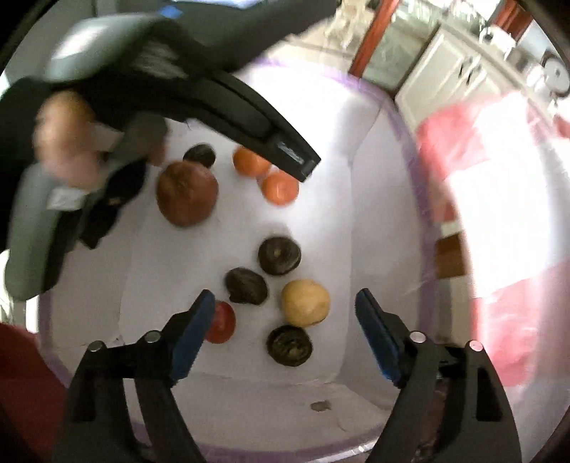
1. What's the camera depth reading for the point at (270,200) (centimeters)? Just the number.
23.7
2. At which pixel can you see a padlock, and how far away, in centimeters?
not found
